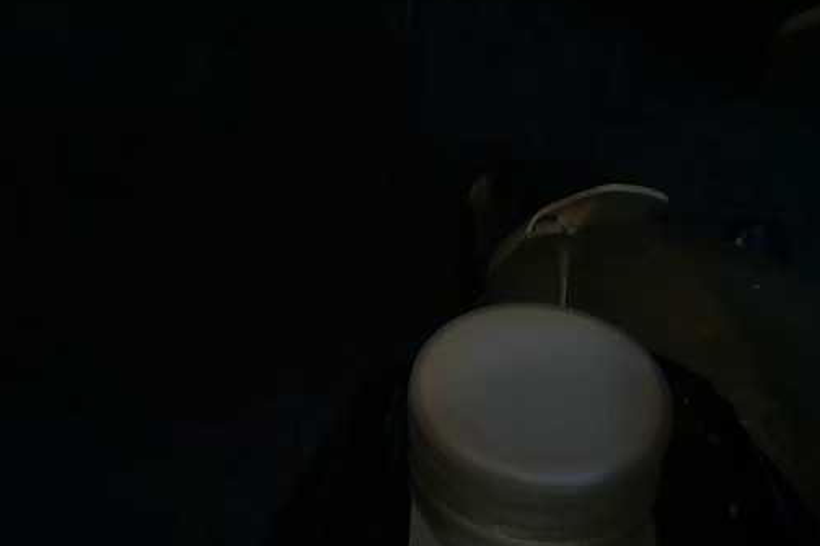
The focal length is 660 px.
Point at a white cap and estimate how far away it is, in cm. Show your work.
Location: (542, 406)
Edge pixels: (411, 440), (665, 440)
Span in the image = 665 - 411 = 254 px
Physical span ≈ 3.2 cm
Depth = focal length × physical span / span in the image = 660 × 3.2 / 254 = 8.3 cm
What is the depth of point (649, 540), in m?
0.086
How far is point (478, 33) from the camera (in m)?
0.519
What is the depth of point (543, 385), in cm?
8.7
